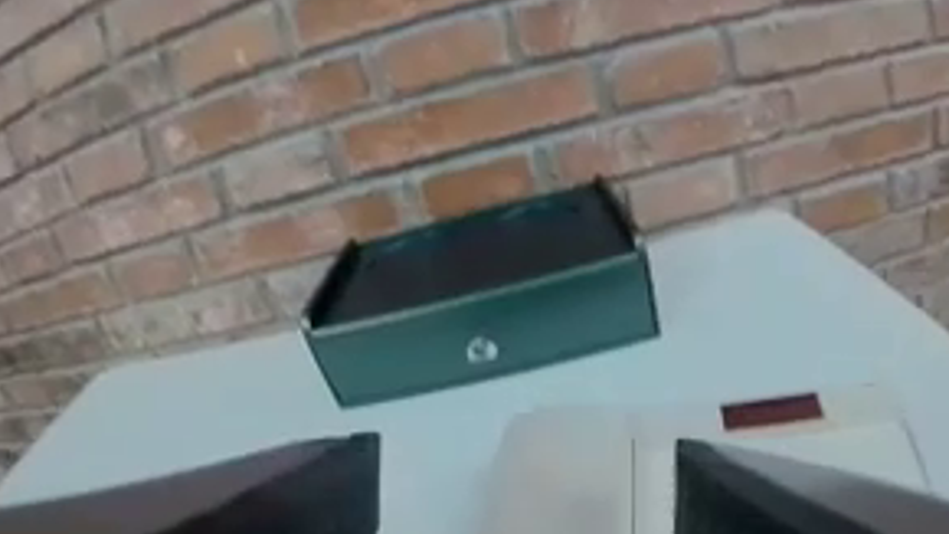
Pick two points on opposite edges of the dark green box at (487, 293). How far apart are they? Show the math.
Actual size ≈ 24.3 cm
Edges: (306, 339), (645, 254)
Size in pixels = √((645 − 306)² + (339 − 254)²) = 349 px
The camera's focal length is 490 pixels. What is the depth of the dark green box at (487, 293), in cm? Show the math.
Distance = focal length × actual size ÷ size in pixels = 490 × 24.3 ÷ 349 = 34.1 cm
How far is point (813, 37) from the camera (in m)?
0.42
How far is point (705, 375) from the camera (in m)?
0.30
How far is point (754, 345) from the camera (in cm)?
30.6
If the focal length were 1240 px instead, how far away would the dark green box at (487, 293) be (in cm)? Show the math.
Distance = focal length × actual size ÷ size in pixels = 1240 × 24.3 ÷ 349 = 86.3 cm
